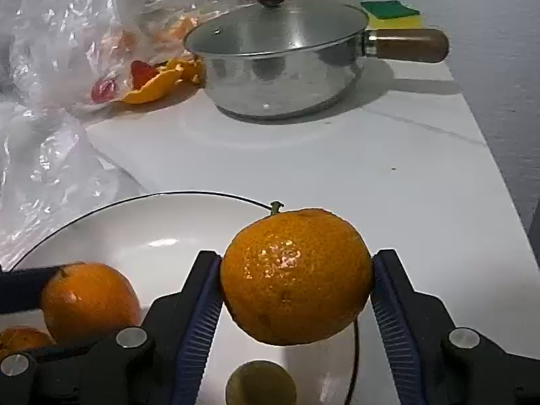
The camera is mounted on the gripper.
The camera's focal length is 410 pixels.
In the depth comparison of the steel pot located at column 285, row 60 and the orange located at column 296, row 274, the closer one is the orange.
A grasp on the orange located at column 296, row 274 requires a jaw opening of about 4 centimeters.
